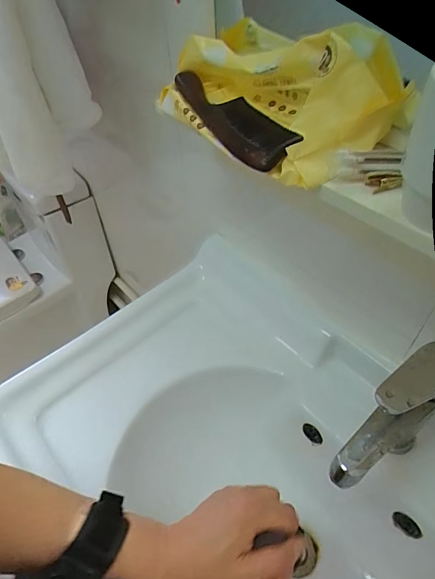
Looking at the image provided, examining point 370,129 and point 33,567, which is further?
point 370,129

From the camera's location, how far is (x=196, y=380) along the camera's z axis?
0.566m

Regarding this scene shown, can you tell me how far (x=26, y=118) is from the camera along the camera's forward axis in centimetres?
52.9

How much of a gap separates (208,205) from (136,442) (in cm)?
91.8

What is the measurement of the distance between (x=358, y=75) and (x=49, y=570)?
0.446 meters

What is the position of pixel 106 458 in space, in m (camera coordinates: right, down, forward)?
(-0.145, 0.222, 0.510)

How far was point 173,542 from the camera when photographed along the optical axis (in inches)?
12.17

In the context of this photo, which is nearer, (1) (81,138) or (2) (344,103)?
(2) (344,103)

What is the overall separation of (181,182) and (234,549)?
3.649ft

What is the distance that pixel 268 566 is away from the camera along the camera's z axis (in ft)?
0.979

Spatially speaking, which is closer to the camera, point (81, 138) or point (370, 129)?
point (370, 129)

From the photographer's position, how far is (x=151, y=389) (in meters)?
0.555

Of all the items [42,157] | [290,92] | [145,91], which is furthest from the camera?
[145,91]

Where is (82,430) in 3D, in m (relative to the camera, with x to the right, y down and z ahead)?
(-0.179, 0.186, 0.515)

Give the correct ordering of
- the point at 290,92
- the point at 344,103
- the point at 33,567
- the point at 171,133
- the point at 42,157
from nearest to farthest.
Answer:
the point at 33,567 < the point at 344,103 < the point at 290,92 < the point at 42,157 < the point at 171,133

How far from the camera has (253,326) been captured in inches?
23.69

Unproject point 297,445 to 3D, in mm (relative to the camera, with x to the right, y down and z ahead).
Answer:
(113, 220, 549)

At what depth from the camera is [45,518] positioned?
29.3 centimetres

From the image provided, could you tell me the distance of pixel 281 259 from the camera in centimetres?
59.9

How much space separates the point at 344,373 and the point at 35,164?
532mm

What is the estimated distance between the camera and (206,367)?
577mm

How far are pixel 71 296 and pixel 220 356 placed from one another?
83.3 centimetres

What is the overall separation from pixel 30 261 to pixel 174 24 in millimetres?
959
